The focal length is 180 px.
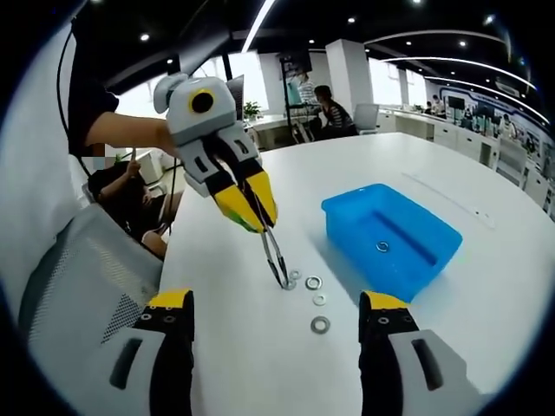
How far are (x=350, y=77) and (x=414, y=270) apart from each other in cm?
430.6

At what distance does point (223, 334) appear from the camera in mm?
151

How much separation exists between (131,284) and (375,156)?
27.32 inches

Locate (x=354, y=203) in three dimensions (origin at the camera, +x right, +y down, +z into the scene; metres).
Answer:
(0.113, -0.013, 0.257)

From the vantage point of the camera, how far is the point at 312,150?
0.64 m

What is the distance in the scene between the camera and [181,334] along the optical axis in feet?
0.21

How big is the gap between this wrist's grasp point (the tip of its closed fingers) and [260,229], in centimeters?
5.4

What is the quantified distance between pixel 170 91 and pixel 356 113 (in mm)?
2459

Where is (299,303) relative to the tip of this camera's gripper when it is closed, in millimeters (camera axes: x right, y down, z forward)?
(18, 36, 50)

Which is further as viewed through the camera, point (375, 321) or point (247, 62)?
point (247, 62)

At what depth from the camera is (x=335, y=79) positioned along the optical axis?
10.859 ft

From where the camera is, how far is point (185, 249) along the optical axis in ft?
0.91

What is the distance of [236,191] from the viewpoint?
0.490 feet

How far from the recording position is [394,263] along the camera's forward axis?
19.0 centimetres

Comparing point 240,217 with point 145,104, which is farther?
point 145,104

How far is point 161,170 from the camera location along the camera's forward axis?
3642 millimetres

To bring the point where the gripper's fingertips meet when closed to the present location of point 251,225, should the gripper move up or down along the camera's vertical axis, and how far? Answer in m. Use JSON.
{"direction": "up", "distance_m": 0.051}

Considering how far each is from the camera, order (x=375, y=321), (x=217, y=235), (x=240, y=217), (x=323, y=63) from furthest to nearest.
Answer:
(x=323, y=63) > (x=217, y=235) > (x=240, y=217) > (x=375, y=321)

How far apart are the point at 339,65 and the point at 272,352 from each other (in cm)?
461.9

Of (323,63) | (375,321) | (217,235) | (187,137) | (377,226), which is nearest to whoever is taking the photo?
(375,321)

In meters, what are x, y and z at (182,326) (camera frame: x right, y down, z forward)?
(-0.047, 0.056, 0.068)

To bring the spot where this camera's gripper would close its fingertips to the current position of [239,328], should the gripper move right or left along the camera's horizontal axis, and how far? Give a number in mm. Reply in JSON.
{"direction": "left", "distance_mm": 44}

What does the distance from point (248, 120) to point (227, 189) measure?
309.0 centimetres

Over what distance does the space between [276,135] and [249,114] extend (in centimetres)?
65.8

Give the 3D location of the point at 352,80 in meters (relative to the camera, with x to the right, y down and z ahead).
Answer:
(1.611, -2.865, 2.987)

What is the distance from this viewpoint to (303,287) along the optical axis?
0.19m

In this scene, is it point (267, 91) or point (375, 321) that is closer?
point (375, 321)
